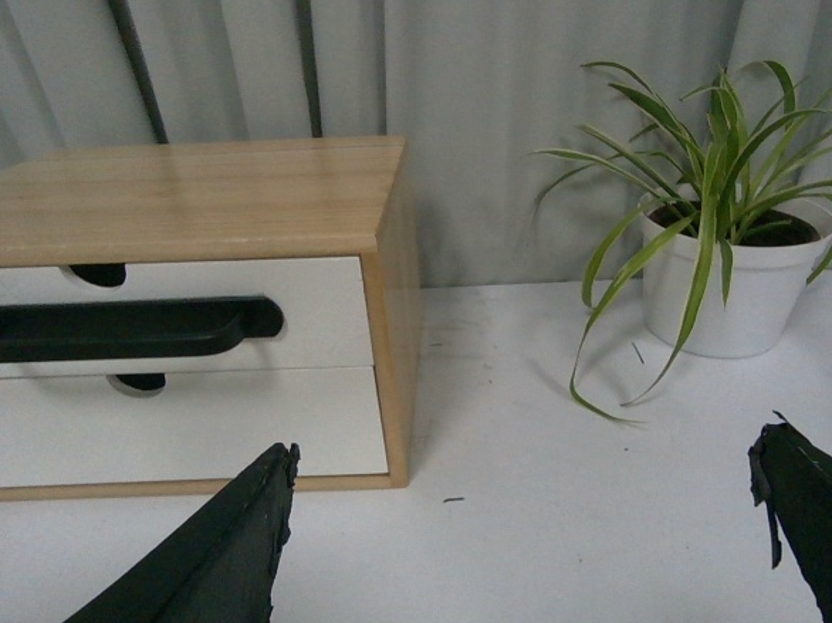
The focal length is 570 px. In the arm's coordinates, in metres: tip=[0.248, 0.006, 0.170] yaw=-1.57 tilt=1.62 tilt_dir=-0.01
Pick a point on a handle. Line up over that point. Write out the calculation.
Handle: at (135, 328)
Where the gripper would land: below the picture
Gap right in the picture ≈ -0.197 m
Gap up in the picture ≈ 0.210 m
Picture right, in the arm's axes = (cos(yaw), sin(yaw)) = (cos(-1.57), sin(-1.57)) = (0.001, -1.000)
Picture up, in the arm's axes = (-sin(yaw), cos(yaw)) = (1.000, 0.001)
Move = gap right × picture right + gap up × picture up = -0.197 × (0.001, -1.000) + 0.210 × (1.000, 0.001) = (0.210, 0.197) m
New position = tip + move = (0.248, 0.006) + (0.210, 0.197) = (0.458, 0.203) m
Length of the move = √(0.210² + 0.197²) = 0.288 m
Already lined up (within 0.02 m)? 0.288 ≥ 0.02, so no
